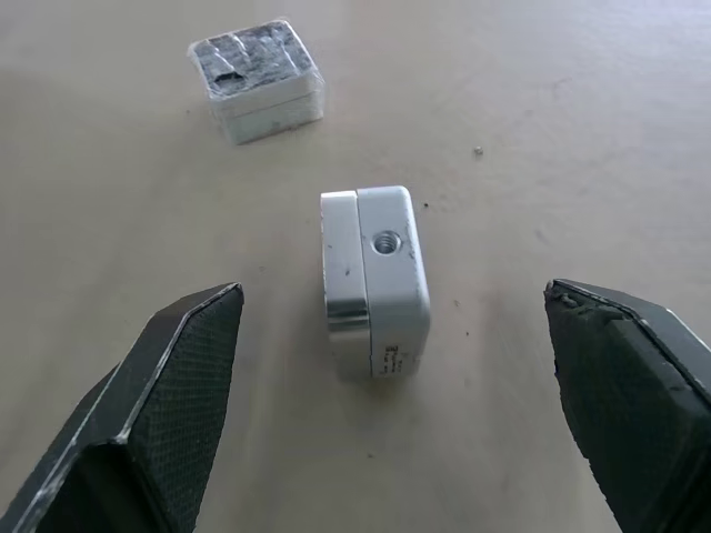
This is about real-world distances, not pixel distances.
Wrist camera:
Measured point to point, pixel <250, 431> and pixel <491, 355> are 62 mm apart.
Looking through the camera, pixel <439, 480> is about 97 mm away.
The photo places pixel <207, 73> at a depth of 159 mm.
